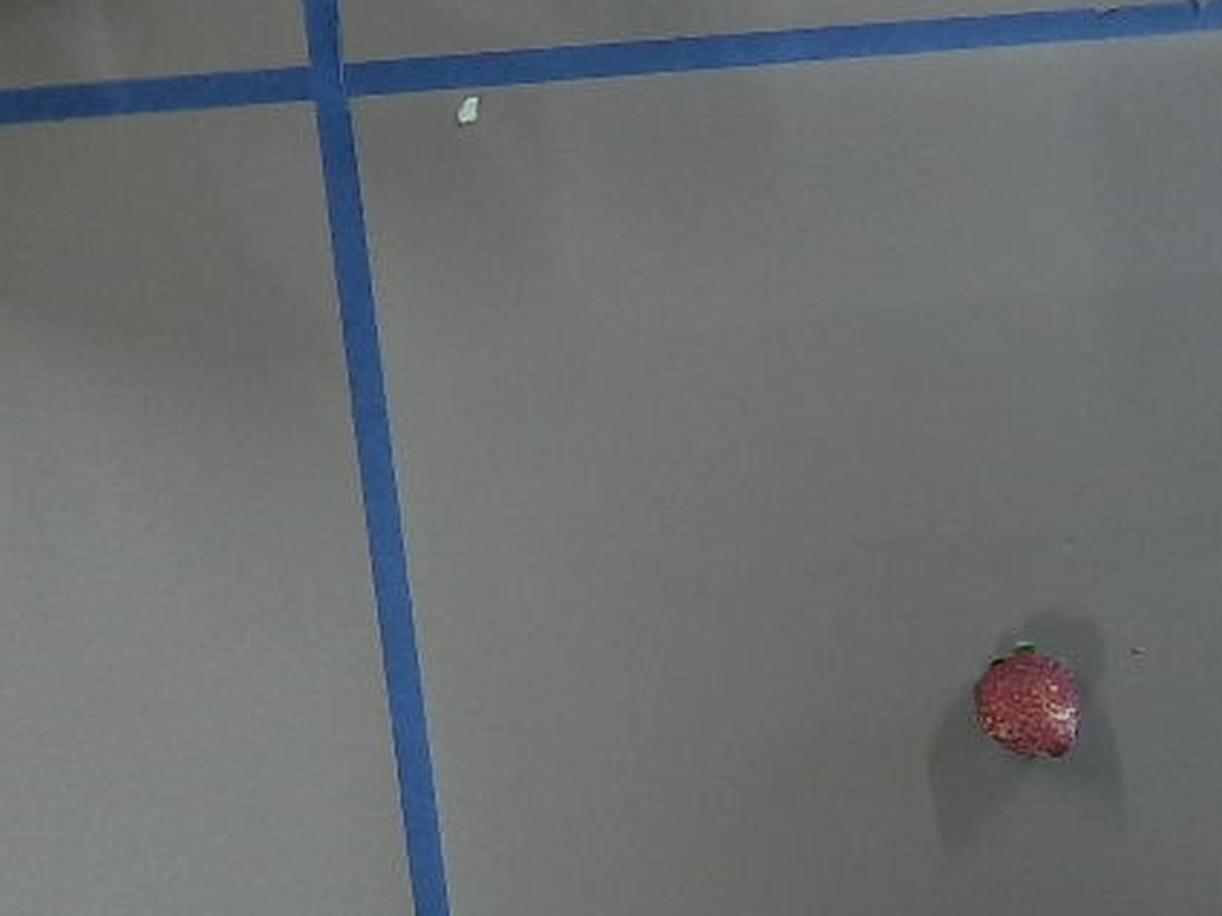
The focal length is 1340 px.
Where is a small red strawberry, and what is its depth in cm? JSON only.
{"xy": [1027, 695], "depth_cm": 38.6}
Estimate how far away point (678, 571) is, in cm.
40.2
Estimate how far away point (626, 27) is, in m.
0.397
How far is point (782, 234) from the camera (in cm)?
40.3
